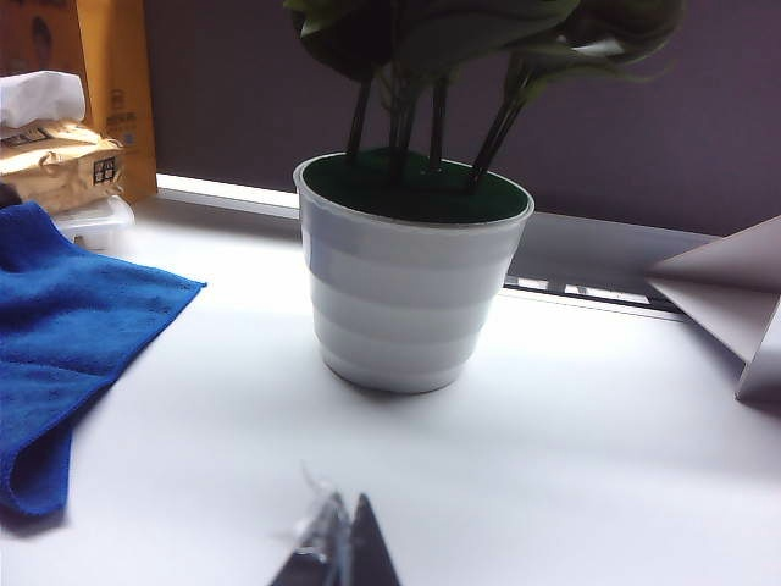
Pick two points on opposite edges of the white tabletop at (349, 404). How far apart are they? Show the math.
Real size ≈ 45.0 cm
Edge pixels: (101, 404), (738, 404)
Apparent size = 738 − 101 = 637 px
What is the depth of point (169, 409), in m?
0.351
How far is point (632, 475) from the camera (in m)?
0.343
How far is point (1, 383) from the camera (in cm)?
34.4
